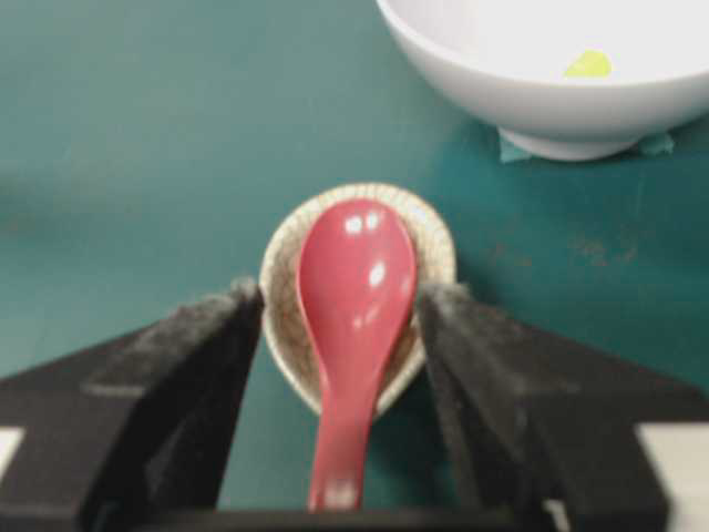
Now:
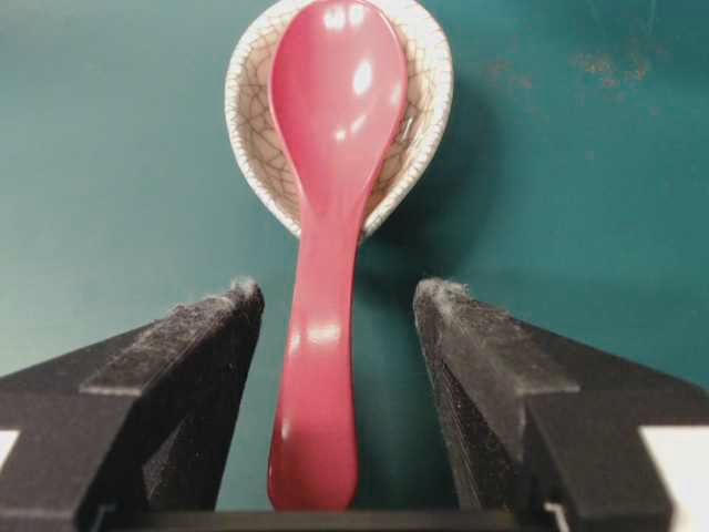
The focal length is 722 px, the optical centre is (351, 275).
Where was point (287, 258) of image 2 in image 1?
[312, 428]
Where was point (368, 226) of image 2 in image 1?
[380, 406]
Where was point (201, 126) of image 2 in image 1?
hidden
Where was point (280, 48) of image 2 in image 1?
[307, 245]
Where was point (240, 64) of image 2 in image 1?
[274, 257]
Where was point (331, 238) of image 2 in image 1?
[348, 416]
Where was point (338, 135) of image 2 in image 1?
[355, 323]
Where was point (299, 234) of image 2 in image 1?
[320, 411]
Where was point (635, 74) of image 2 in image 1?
[623, 257]
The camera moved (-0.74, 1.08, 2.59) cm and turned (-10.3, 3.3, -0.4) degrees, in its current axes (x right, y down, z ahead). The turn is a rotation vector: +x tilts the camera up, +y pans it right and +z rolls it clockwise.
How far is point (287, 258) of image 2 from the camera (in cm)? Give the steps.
Same point in image 1: (312, 428)
Lens distortion: small
With the camera's turn undone = (312, 428) rotated by (10.3, -3.3, 0.4) degrees = (271, 296)
Disparity in y = 296 - 258 = 38 px
Pixels from centre = 296 - 275 = 21 px
Depth = (focal length * move down - pixels from centre * move ahead) / disparity = (722 * 1.08 - 21 * 2.59) / 38 = (779.76 - 54.39) / 38 = 725.37 / 38 = 19.1 cm
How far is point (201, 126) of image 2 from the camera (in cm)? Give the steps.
Same point in image 1: hidden, so can't triangulate
Estimated depth ~ 21.9 cm
